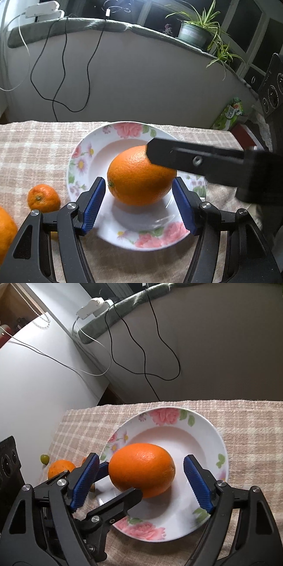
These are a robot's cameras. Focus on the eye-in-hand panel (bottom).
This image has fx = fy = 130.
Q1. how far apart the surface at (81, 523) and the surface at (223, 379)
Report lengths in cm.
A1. Roughly 57.4 centimeters.

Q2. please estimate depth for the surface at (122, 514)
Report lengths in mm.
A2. Roughly 89 millimeters.

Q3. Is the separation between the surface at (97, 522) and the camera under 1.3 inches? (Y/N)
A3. N.

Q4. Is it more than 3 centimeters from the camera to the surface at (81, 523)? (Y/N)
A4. Y.

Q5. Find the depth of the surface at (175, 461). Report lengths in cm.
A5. Roughly 17.0 centimeters.

